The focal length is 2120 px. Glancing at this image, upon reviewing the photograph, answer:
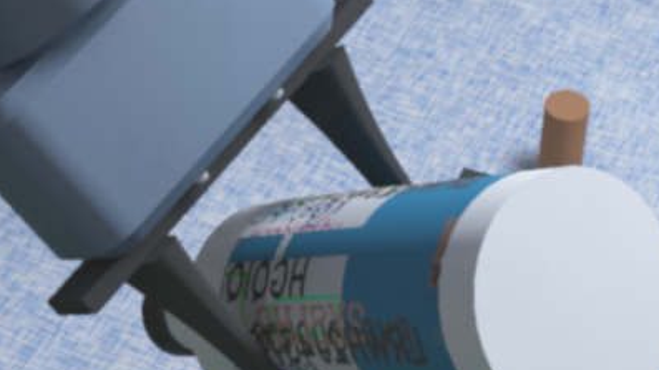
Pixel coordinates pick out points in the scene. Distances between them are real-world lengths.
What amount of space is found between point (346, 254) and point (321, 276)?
11 mm

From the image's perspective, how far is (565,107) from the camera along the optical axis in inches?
40.63

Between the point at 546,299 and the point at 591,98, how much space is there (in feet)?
1.93

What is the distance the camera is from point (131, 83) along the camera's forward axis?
1.859 ft

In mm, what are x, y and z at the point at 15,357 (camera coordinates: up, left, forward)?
(-78, 142, 974)

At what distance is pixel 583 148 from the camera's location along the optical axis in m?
1.05

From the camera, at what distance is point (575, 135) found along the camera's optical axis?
103.3 cm

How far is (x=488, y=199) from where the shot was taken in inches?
20.91

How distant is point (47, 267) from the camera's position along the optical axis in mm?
1014

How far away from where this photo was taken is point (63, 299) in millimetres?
575

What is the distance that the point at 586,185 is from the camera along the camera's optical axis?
1.766 feet

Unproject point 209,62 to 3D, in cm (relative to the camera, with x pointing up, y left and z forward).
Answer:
(3.3, 3.2, 58.0)
